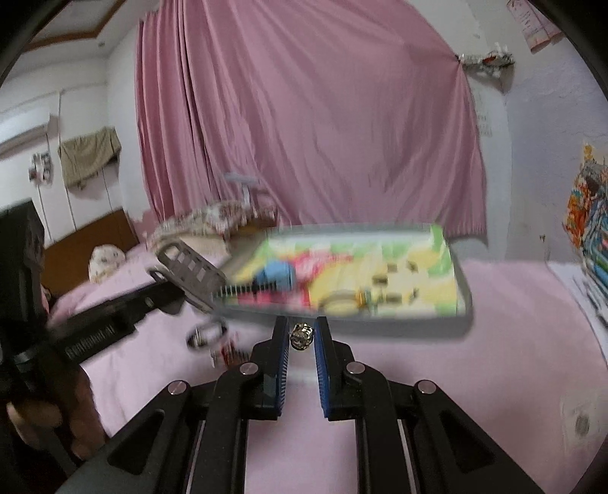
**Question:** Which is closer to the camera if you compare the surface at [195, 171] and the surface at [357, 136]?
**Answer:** surface at [357, 136]

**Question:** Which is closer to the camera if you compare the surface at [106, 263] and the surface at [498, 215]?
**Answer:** surface at [498, 215]

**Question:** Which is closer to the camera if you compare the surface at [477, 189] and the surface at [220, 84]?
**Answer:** surface at [477, 189]

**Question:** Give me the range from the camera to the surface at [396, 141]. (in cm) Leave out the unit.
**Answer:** 99.9

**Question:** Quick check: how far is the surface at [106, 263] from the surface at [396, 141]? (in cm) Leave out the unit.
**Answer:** 248.3

